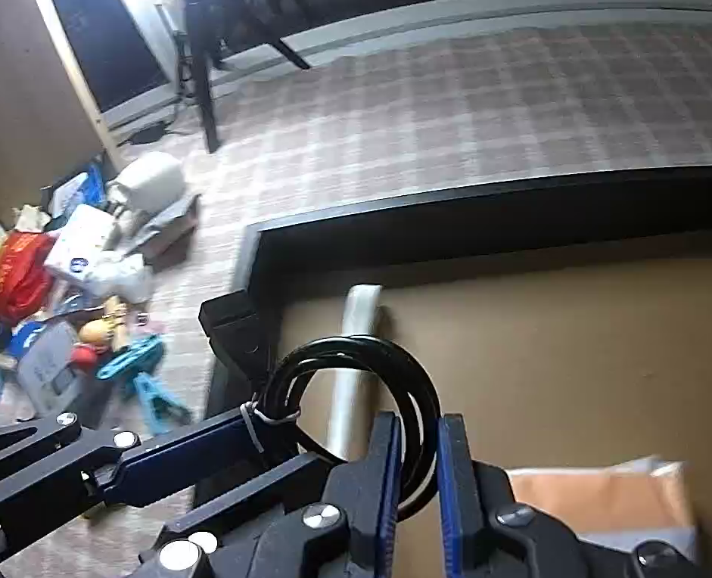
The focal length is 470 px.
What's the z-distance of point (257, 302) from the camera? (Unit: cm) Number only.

27.7

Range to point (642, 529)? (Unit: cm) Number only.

13.0

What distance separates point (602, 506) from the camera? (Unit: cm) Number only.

14.2

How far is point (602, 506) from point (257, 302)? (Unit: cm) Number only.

21.4

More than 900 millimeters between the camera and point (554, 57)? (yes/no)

No.

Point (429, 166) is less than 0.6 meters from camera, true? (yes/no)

Yes.

